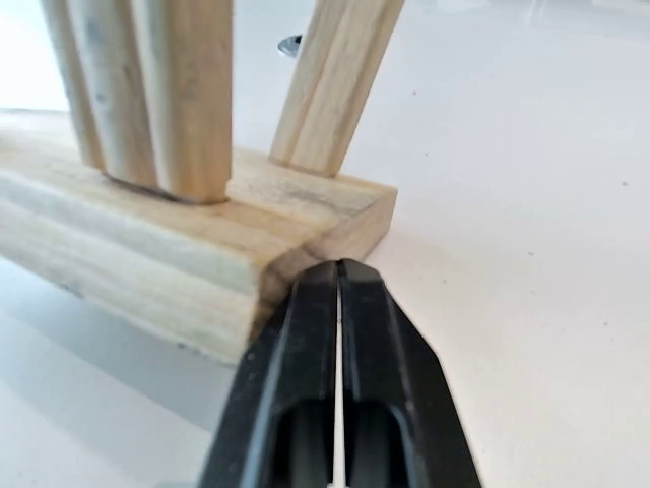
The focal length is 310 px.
> Estimate the distance from the camera to pixel <165, 170>.
Pixel <165, 170> sits 8.9 centimeters from the camera.
> Estimate the distance from the camera to pixel <137, 222>.
Pixel <137, 222> sits 7.9 centimeters from the camera.
> Estimate the distance from the camera to pixel <69, 337>.
Pixel <69, 337> sits 15.2 centimeters from the camera.
